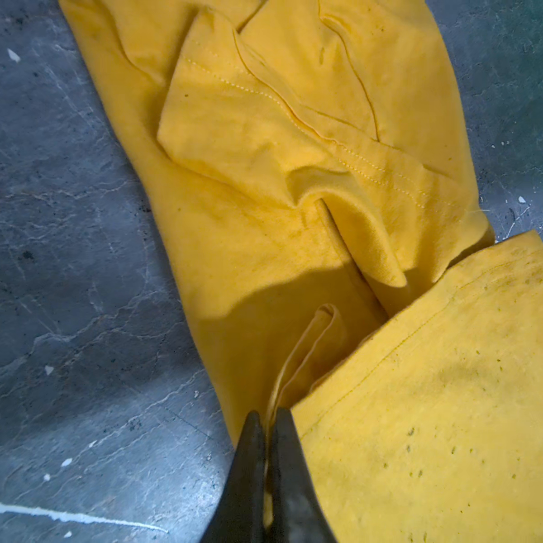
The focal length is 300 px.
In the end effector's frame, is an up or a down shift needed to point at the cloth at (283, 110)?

Up.

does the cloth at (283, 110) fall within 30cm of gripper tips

Yes.

